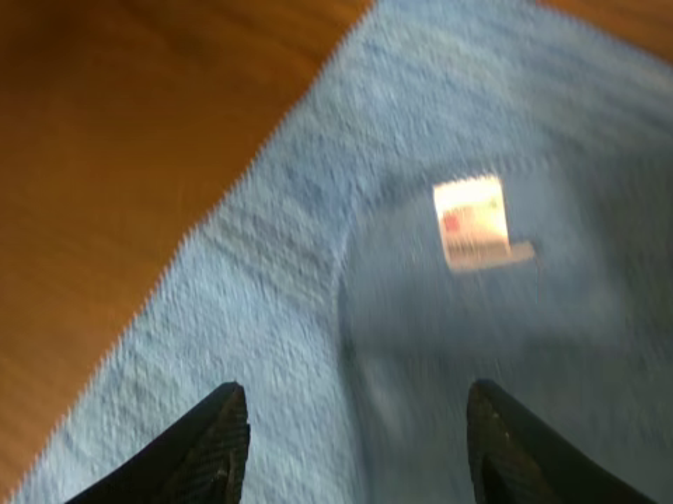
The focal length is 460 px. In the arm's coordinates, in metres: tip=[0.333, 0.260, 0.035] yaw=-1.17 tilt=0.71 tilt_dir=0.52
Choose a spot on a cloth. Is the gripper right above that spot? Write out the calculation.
Cloth: at (470, 86)
Going straight down, the gripper lands at: (366, 405)
Error right in the image ≈ 0.037 m
Error up in the image ≈ 0.105 m
Image right, in the arm's axes = (cos(yaw), sin(yaw)) = (cos(-1.17), sin(-1.17)) = (0.390, -0.921)
Image up, in the arm's axes = (-sin(yaw), cos(yaw)) = (0.921, 0.390)
Move = error right × image right + error up × image up = 0.037 × (0.390, -0.921) + 0.105 × (0.921, 0.390) = (0.111, 0.007) m
Goal = tip + move = (0.333, 0.260) + (0.111, 0.007) = (0.444, 0.267) m
Distance to move = √(0.111² + 0.007²) = 0.111 m
Lined up (within 0.02 m)? 0.111 ≥ 0.02, so no
